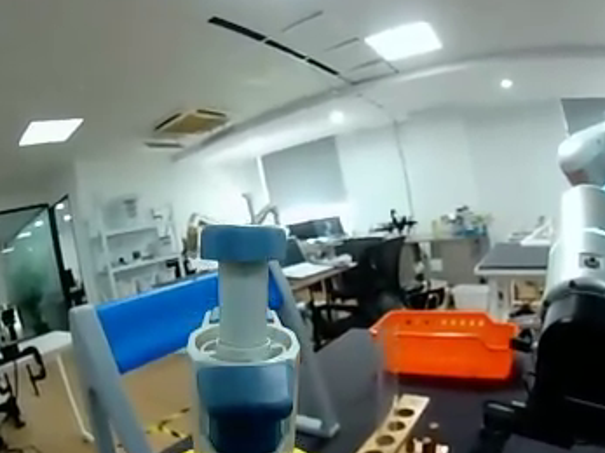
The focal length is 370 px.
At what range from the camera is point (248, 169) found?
6.990 metres

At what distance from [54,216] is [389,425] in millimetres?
6396

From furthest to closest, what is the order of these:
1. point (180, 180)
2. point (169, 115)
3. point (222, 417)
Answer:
point (180, 180) > point (169, 115) > point (222, 417)

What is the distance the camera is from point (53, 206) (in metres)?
5.180

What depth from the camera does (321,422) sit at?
1.594 ft

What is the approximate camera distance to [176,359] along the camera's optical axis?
3.285m

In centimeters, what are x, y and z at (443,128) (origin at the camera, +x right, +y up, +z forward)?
(208.8, 152.8, 508.8)

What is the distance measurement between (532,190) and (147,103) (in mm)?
4884

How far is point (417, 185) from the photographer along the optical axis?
5.401 metres

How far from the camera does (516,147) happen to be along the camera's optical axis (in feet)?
14.875

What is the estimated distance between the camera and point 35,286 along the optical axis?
15.528 feet

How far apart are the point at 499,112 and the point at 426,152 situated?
4.351 ft

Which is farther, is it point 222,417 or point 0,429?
point 0,429

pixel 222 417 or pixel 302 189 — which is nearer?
pixel 222 417

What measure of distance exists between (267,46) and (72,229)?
13.707 ft

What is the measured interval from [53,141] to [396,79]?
390.0cm

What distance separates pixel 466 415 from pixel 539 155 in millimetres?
5148

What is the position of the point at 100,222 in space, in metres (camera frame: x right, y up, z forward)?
(-2.679, 0.164, 4.473)

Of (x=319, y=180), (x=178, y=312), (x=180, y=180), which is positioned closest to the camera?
(x=178, y=312)

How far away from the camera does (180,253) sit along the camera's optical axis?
520.4 cm

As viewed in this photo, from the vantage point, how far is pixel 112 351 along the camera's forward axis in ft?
0.953

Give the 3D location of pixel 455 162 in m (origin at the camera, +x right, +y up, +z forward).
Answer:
(2.230, 1.013, 5.048)

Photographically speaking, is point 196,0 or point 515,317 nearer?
point 196,0
